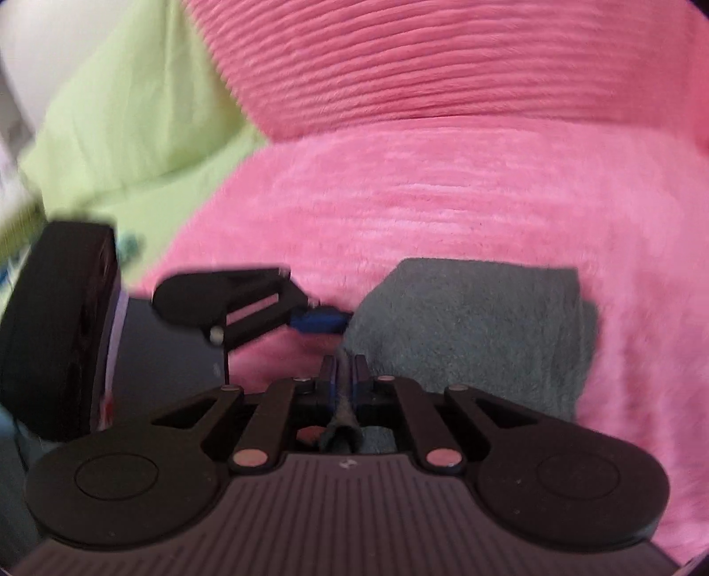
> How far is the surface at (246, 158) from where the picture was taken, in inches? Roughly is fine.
23 in or so.
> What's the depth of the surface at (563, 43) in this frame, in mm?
Around 255 mm.
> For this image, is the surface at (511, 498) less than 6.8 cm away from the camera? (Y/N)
Y
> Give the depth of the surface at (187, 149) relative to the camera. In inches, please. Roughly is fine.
Roughly 23 in from the viewpoint.
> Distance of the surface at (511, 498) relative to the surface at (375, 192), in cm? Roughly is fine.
About 33 cm, straight-line.
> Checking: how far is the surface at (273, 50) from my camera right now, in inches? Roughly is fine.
Estimated at 14 in.
